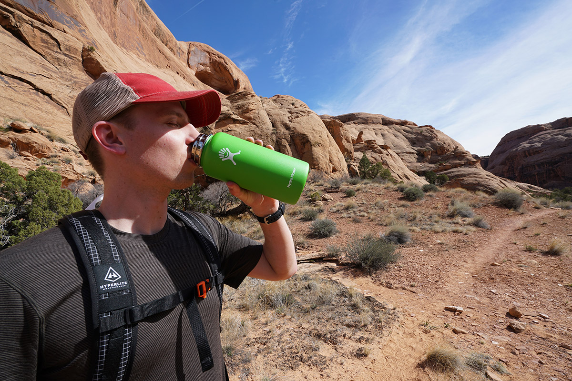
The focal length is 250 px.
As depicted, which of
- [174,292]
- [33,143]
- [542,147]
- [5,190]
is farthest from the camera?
[542,147]

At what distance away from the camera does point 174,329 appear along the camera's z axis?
39.4 inches

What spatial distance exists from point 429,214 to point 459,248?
164 inches

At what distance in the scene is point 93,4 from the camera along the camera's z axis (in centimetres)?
1823

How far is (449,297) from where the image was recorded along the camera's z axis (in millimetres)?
4773

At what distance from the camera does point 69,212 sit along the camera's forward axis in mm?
4957

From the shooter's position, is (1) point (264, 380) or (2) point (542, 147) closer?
(1) point (264, 380)

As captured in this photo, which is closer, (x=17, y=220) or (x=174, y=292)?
(x=174, y=292)

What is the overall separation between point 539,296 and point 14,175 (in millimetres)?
10126

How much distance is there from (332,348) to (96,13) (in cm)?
2599

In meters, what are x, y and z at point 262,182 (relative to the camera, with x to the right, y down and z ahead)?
(-0.13, -0.05, 1.43)

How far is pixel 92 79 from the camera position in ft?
50.3

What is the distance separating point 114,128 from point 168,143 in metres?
0.22

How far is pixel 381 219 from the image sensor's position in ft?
34.4

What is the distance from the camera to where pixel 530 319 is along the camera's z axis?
403 centimetres

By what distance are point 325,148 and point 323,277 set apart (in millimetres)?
18787

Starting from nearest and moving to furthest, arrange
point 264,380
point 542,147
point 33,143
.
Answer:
1. point 264,380
2. point 33,143
3. point 542,147

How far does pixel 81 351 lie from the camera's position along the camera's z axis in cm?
75

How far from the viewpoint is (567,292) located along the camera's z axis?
4836mm

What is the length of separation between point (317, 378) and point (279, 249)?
87.2 inches

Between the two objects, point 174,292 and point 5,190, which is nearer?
point 174,292

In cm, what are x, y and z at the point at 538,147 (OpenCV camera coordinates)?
(4783, -817, 4697)

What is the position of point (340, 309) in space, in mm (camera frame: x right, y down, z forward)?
(898, 1965, 4078)
